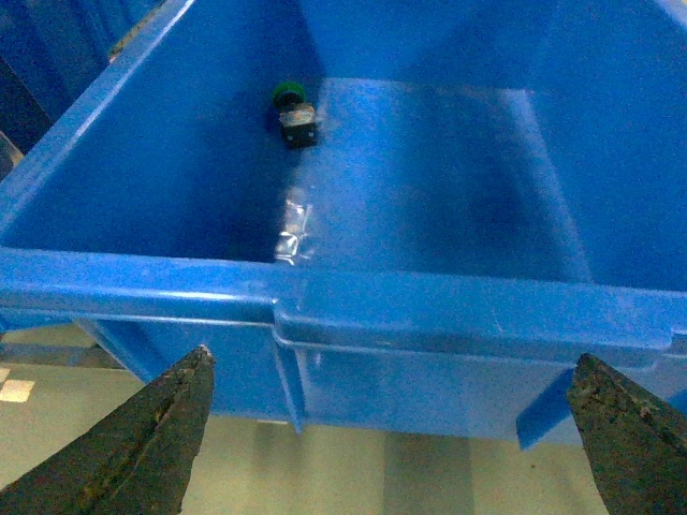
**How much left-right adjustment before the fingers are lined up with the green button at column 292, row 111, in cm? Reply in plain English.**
Taken left-right from the claw, the green button at column 292, row 111 is located 8.0 centimetres to the left.

